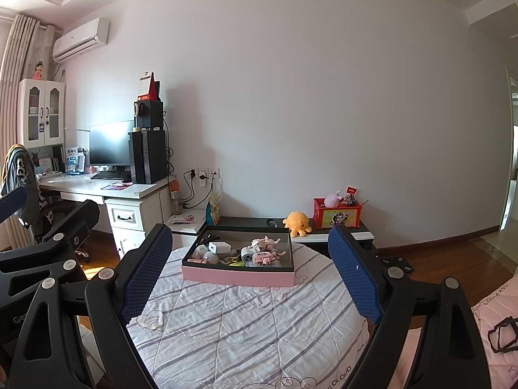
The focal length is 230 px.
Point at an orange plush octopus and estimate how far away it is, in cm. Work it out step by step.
Position in the image: (299, 223)
Edges: (290, 212), (304, 236)
Apparent span = √((304 − 290)² + (236 − 212)²) = 28 px
Real span ≈ 18.2 cm
Distance from the camera = focal length × real span / apparent span = 230 × 18.2 / 28 = 149.5 cm
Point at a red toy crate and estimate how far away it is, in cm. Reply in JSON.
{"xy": [337, 212], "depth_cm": 146.2}
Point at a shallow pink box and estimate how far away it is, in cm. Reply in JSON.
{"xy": [238, 275], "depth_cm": 50.1}
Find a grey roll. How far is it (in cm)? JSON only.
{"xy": [247, 255], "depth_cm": 57.1}
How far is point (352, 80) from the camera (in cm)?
153.0
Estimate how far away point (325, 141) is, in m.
1.619
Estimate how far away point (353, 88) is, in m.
1.538
